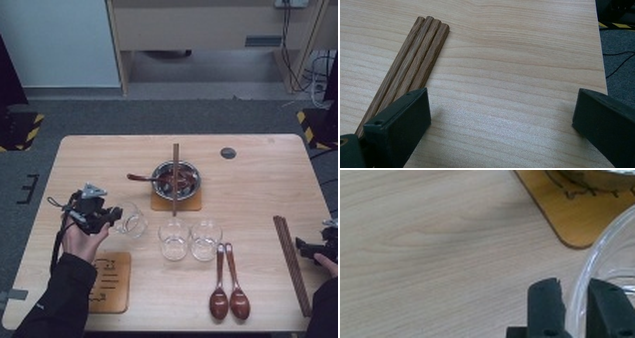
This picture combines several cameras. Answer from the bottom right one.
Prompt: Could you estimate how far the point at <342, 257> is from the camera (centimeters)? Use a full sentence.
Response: From the lens, the point at <342, 257> is about 23.5cm away.

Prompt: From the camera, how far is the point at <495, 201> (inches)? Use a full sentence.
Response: The distance between the lens and the point at <495, 201> is 10.2in.

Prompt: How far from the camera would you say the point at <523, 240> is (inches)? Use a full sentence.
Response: In this image, the depth of the point at <523, 240> is roughly 9.5in.

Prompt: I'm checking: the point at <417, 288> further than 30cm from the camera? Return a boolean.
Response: False

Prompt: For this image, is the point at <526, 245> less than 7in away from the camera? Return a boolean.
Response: False

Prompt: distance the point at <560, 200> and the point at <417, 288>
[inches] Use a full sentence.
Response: The point at <417, 288> lies at a distance from the point at <560, 200> of about 4.6in.

